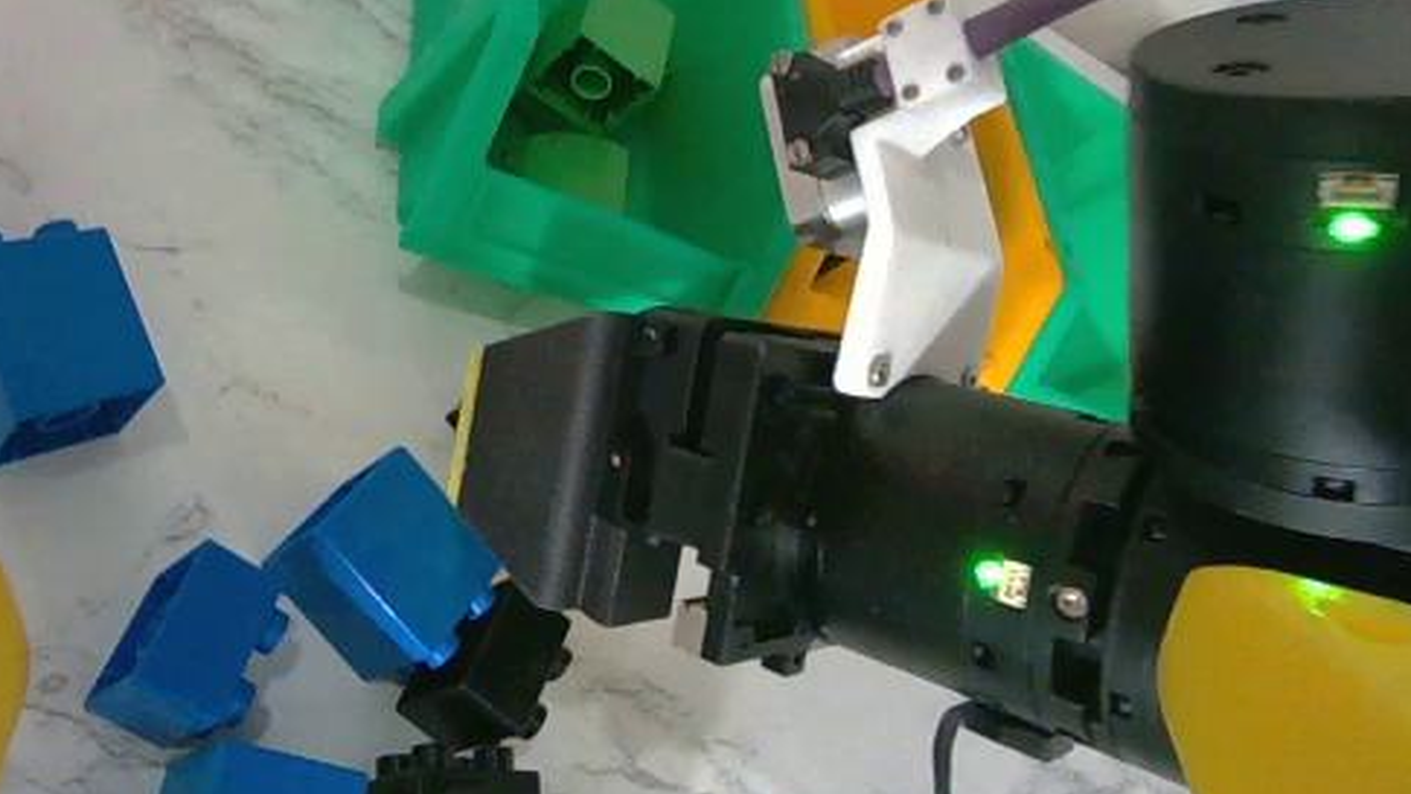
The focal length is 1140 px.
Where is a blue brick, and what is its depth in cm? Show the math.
Pixel: (39, 330)
Opposite edges: (9, 242), (75, 440)
Span in the image = √((75 - 9)² + (440 - 242)²) = 209 px
Real span ≈ 4.5 cm
Distance from the camera = focal length · real span / span in the image = 1140 · 4.5 / 209 = 24.5 cm
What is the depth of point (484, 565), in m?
0.27
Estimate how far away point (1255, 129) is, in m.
0.13
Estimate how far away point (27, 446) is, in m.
0.24
